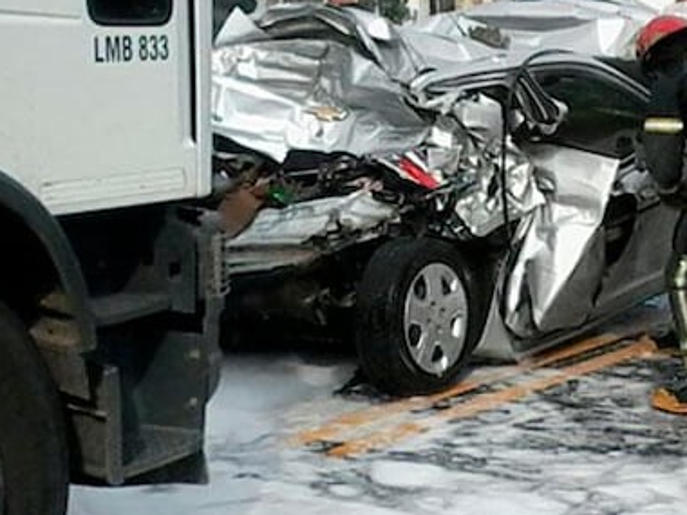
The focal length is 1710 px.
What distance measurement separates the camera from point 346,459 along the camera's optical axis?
618 centimetres

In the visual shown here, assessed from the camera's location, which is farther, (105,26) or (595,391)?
(595,391)

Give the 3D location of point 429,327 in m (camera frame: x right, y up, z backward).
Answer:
(0.35, -0.29, -6.98)

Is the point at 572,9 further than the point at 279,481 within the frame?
Yes

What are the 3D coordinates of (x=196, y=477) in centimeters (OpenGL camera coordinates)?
(-38, -58, -452)

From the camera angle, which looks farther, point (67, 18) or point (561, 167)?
point (561, 167)

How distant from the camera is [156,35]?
4.36 meters

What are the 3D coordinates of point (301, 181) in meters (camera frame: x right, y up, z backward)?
(-0.18, 0.31, -7.07)

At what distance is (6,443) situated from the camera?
3773 mm

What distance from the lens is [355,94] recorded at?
7450 millimetres

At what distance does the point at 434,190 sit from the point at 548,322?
918 millimetres

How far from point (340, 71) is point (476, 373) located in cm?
146

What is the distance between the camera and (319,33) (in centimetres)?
783

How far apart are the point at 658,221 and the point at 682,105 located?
1445 millimetres

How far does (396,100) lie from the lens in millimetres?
7418

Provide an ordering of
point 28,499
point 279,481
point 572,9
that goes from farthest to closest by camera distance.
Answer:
point 572,9
point 279,481
point 28,499

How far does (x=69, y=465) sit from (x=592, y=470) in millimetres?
2470

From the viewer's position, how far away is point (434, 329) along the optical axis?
7.02 meters

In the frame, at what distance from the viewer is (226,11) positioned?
8390 mm

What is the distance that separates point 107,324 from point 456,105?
334 centimetres

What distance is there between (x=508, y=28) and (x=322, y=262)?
3.82 m

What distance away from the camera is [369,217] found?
22.6 ft

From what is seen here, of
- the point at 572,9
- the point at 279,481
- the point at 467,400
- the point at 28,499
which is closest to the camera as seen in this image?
the point at 28,499
